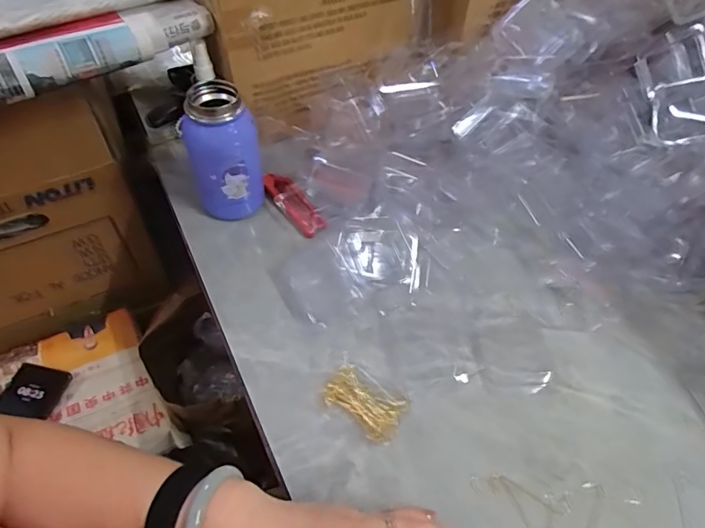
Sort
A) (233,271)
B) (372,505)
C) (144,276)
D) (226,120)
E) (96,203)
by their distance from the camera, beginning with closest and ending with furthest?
(372,505) < (226,120) < (233,271) < (96,203) < (144,276)

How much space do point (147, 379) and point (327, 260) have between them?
402mm

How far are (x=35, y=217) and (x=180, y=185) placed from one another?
216mm

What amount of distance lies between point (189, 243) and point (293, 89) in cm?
24.4

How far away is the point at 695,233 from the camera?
524 mm

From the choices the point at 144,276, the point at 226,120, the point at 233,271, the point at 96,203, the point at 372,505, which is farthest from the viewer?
the point at 144,276

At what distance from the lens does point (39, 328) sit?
770 mm

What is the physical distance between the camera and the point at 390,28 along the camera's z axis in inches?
24.30

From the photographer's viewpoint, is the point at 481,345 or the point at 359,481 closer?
the point at 359,481

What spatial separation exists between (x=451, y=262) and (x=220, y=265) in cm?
25.7

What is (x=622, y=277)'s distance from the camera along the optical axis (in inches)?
20.13

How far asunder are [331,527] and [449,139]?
0.46m

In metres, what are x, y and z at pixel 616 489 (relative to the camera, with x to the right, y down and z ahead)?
(0.215, 0.184, 0.382)

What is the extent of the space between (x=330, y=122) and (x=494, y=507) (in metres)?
0.50

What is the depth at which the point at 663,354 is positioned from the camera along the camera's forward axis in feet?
1.52

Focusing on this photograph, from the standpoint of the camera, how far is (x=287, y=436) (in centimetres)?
40.1

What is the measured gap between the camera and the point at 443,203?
54.7 centimetres

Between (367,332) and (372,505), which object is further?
(367,332)

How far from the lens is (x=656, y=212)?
535mm

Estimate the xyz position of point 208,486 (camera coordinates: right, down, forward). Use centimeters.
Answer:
(-9.9, 15.3, 32.4)

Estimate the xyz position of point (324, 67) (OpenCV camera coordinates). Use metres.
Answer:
(-0.036, -0.256, 0.611)

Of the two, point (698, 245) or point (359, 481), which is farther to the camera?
point (698, 245)

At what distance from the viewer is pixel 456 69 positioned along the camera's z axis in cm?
60.8
